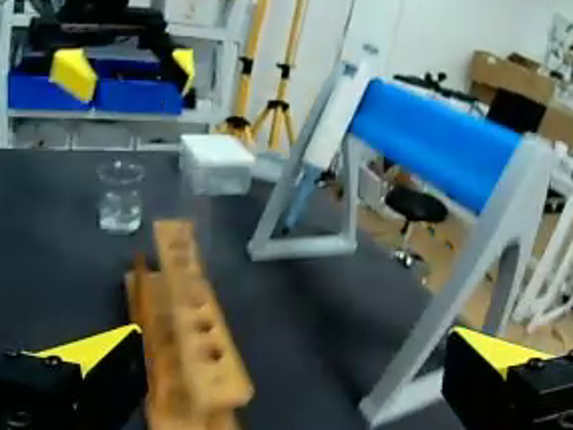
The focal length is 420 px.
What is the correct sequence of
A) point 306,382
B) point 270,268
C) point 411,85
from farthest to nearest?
1. point 411,85
2. point 270,268
3. point 306,382

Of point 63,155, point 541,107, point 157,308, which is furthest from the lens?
point 541,107

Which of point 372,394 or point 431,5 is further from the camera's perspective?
point 431,5

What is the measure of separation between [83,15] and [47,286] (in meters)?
0.29

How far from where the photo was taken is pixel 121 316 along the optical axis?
16.46 inches

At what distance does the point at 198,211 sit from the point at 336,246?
0.22 metres

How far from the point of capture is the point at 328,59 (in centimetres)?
267.3

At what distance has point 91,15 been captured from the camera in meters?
0.32

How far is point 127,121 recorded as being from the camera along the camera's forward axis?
216.0 centimetres

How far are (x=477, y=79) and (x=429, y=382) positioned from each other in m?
3.26

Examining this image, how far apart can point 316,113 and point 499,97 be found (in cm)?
200.6

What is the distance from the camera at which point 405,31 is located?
2813 millimetres

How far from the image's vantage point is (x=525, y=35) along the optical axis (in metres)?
3.27

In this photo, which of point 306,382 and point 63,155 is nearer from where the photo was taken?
point 306,382

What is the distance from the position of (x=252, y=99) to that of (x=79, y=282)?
227.4cm

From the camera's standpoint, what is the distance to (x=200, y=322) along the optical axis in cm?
32.3

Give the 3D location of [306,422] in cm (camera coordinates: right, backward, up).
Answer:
(1.7, -34.3, -18.4)

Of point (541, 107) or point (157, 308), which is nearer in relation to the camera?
point (157, 308)

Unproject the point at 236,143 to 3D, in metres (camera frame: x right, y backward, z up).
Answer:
(-0.094, -0.777, 0.132)

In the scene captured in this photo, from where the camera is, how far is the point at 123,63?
2.15 m

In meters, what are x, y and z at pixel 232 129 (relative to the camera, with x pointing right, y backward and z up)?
(-0.263, -2.008, 0.410)

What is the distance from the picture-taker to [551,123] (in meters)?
2.70

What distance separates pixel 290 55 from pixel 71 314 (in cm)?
199.7
